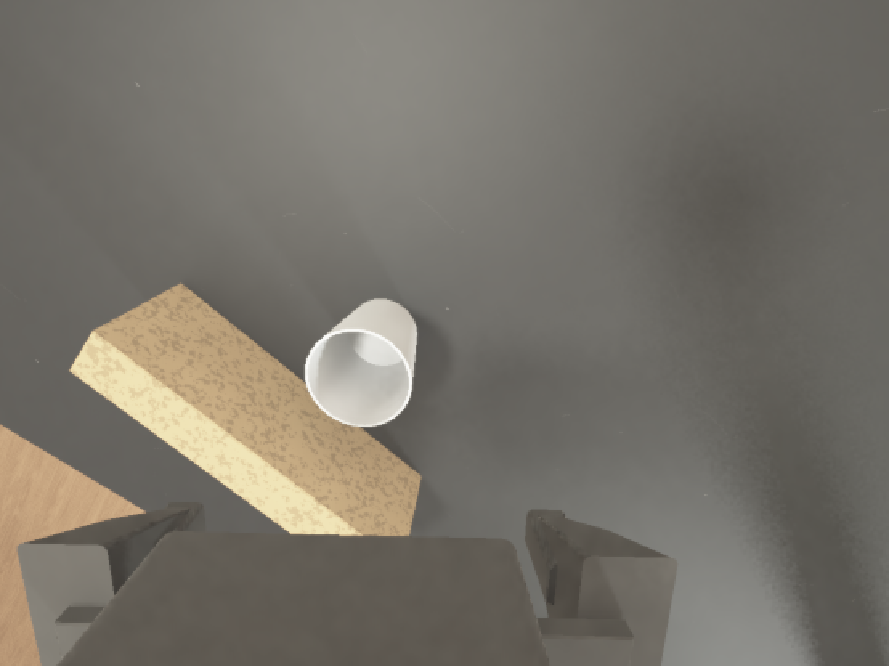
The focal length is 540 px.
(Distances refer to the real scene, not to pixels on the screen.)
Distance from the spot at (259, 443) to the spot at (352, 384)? 58mm.
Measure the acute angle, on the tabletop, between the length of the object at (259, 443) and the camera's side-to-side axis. 42 deg.
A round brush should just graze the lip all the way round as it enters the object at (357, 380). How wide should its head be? 49mm.
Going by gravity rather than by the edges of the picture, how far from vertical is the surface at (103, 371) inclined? 90 deg.
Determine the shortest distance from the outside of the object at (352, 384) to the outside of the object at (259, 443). 33mm.
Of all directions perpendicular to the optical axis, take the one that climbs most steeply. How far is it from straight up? 68 deg.
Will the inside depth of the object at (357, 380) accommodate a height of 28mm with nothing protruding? Yes.
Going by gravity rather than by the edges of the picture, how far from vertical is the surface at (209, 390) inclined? 0 deg.
